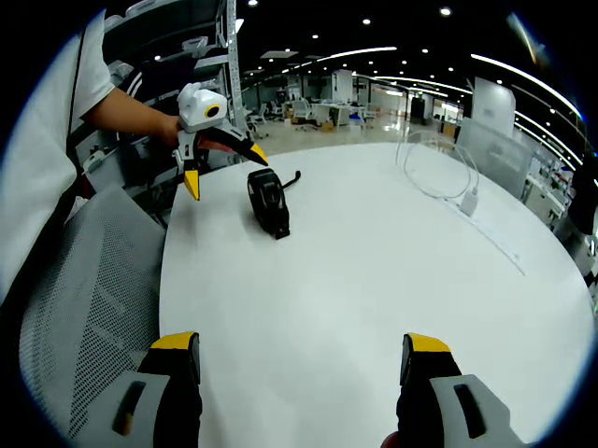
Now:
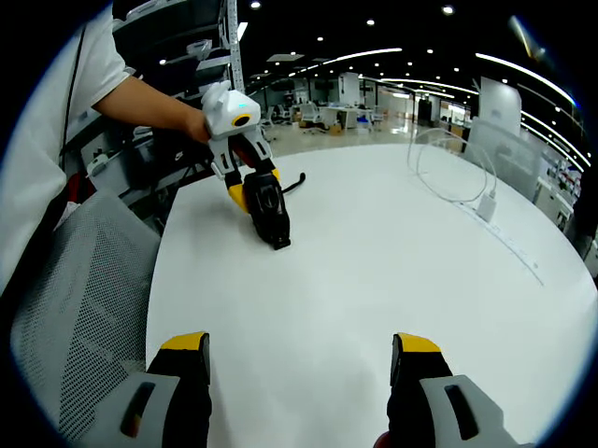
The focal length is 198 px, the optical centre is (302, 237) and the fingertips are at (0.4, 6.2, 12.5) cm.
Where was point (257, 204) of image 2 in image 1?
[261, 199]
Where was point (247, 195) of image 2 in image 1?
[251, 190]
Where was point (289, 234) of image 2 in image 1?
[288, 225]
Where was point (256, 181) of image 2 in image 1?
[260, 178]
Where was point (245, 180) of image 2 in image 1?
[249, 177]
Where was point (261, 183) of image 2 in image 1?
[264, 180]
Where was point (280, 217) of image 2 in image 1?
[281, 210]
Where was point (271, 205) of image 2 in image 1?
[274, 200]
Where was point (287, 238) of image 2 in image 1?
[287, 229]
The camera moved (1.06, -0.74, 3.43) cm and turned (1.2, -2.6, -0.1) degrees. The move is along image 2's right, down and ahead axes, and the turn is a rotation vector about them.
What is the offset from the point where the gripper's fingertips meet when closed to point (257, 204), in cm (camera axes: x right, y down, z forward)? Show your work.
Match in image 1: (261, 199)
Lens distortion: small
Without the rotation = (261, 199) rotated by (-1.2, 2.6, 0.1) degrees = (270, 204)
Shift in x = 270 - 257 = 13 px
Pixels from centre = 270 - 302 = -32 px
Depth = (focal length * move right - pixels from centre * move ahead) / shift = (198 * 1.06 - (-32) * 3.43) / 13 = (209.88 - (-109.76)) / 13 = 319.64 / 13 = 24.6 cm
Right of the camera = (x - centre x) * depth / focal length = (257 - 302) * 24.6 / 198 = -5.6 cm
Down from the camera = (y - centre y) * depth / focal length = (204 - 237) * 24.6 / 198 = -4.1 cm
Offset = (right, down, depth) - fingertips = (-5.6, -4.1, 24.6) - (0.4, 6.2, 12.5) = (-6.0, -10.3, 12.1) cm
Would closing now pinch that exact spot? no
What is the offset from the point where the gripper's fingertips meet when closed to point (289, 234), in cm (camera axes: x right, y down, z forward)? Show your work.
Match in image 1: (288, 225)
Lens distortion: small
Without the rotation = (288, 225) rotated by (-1.2, 2.6, 0.1) degrees = (297, 229)
Shift in x = 297 - 289 = 8 px, too small to triangulate
Depth ~ 26.6 cm
Right of the camera = (x - centre x) * depth / focal length = (289 - 302) * 26.6 / 198 = -1.7 cm
Down from the camera = (y - centre y) * depth / focal length = (234 - 237) * 26.6 / 198 = -0.4 cm
Offset = (right, down, depth) - fingertips = (-1.7, -0.4, 26.6) - (0.4, 6.2, 12.5) = (-2.1, -6.6, 14.1) cm
Would closing now pinch that exact spot? no
